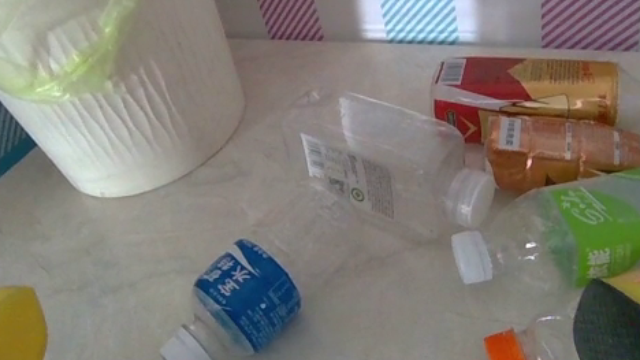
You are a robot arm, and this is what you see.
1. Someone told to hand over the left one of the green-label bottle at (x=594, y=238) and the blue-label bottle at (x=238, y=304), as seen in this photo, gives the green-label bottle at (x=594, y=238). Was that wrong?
yes
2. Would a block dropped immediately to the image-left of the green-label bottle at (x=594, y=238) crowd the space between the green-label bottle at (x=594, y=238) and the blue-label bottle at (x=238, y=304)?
yes
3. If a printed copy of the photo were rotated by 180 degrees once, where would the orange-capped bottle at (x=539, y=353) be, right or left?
left
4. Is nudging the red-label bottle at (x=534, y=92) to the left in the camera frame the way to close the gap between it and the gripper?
yes
